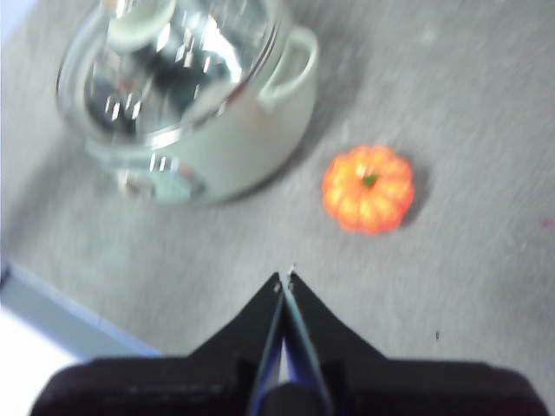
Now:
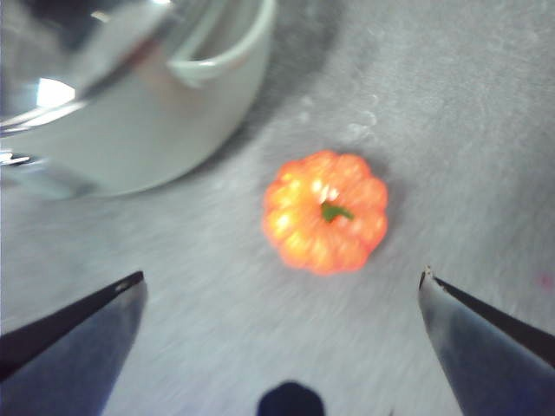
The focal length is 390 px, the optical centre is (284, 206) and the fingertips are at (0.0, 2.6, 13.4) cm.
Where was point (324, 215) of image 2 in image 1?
[365, 184]
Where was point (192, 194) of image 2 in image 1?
[267, 198]
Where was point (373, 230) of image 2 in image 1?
[402, 191]
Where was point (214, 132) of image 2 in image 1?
[280, 149]
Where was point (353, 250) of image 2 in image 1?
[389, 206]
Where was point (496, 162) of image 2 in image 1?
[494, 146]
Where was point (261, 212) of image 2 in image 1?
[320, 200]
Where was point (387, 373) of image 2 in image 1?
[430, 304]
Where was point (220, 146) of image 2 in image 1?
[285, 162]
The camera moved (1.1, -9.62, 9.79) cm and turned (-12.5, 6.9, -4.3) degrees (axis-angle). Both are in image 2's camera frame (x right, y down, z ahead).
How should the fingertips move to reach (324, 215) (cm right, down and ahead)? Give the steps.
Same point in image 1: (365, 184)
Lens distortion: small
With the camera's turn undone = (365, 184) rotated by (12.5, -6.9, 4.3) degrees = (323, 102)
Shift in y = 102 − 215 = -113 px
Pixels from centre = 102 − 206 = -104 px
Depth = (focal length × move down − pixels from centre × move ahead) / shift = (390 × (-9.62) − (-104) × 9.79) / (-113) = (-3751.8 − (-1018.16)) / (-113) = -2733.64 / (-113) = 24.2 cm
Right of the camera = (x − centre x) × depth / focal length = (324 − 284) × 24.2 / 390 = 2.5 cm
Down from the camera = (y − centre y) × depth / focal length = (215 − 206) × 24.2 / 390 = 0.6 cm
Offset = (right, down, depth) − fingertips = (2.5, 0.6, 24.2) − (0.0, 2.6, 13.4) = (2.5, -2.0, 10.8) cm
Would the fingertips close on that exact spot? no
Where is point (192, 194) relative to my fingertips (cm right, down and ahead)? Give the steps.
Same point in image 1: (267, 198)
Lens distortion: small
With the camera's turn undone = (267, 198) rotated by (12.5, -6.9, 4.3) degrees = (222, 107)
Shift in y = 107 − 194 = -87 px
Pixels from centre = 107 − 206 = -99 px
Depth = (focal length × move down − pixels from centre × move ahead) / shift = (390 × (-9.62) − (-99) × 9.79) / (-87) = (-3751.8 − (-969.21)) / (-87) = -2782.59 / (-87) = 32.0 cm
Right of the camera = (x − centre x) × depth / focal length = (192 − 284) × 32.0 / 390 = -7.5 cm
Down from the camera = (y − centre y) × depth / focal length = (194 − 206) × 32.0 / 390 = -1.0 cm
Offset = (right, down, depth) − fingertips = (-7.5, -1.0, 32.0) − (0.0, 2.6, 13.4) = (-7.5, -3.6, 18.6) cm
Would the fingertips close on that exact spot? no
